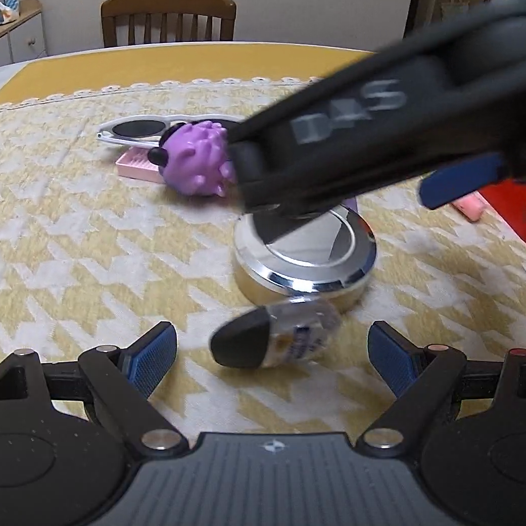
the black cap @ [241, 340] aperture needed ... 0.021 m.
more distant of the yellow-and-white cloth @ [25, 254] / the black cap @ [241, 340] ... The yellow-and-white cloth.
the round silver tin @ [304, 254] camera depth ... 0.187 m.
